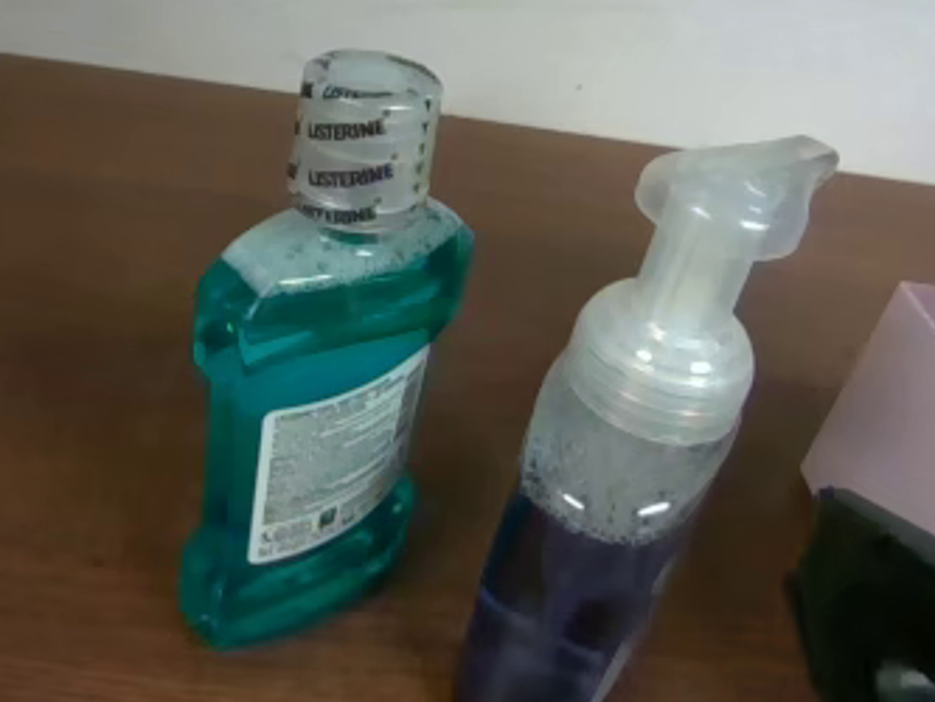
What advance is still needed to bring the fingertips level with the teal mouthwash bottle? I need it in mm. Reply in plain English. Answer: Measured along the approach axis, the fingertips are short of the teal mouthwash bottle by 105 mm.
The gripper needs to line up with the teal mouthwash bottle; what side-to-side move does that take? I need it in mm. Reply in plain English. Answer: The left/right gap between the gripper fingers and the teal mouthwash bottle measures 8 mm to the left.
